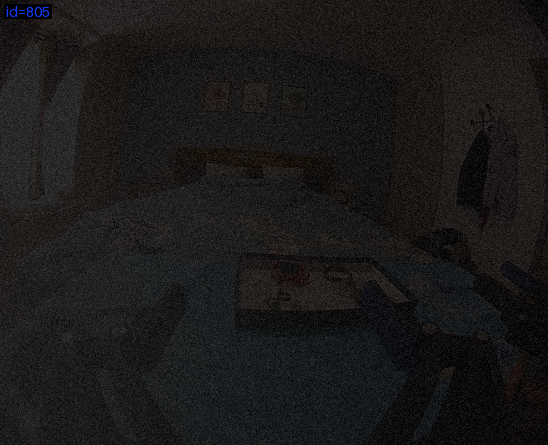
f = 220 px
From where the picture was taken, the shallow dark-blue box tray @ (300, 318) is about 0.3 m away.
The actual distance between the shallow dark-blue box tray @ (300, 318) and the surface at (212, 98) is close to 2.6 m.
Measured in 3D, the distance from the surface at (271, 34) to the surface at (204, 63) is 0.9 m.
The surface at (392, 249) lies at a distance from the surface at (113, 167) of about 3.1 m.
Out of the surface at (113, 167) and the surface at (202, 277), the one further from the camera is the surface at (113, 167).
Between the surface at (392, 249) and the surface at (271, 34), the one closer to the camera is the surface at (392, 249).
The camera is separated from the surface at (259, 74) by 2.1 m.
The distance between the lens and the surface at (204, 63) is 2.1 m.
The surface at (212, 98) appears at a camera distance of 2.2 m.
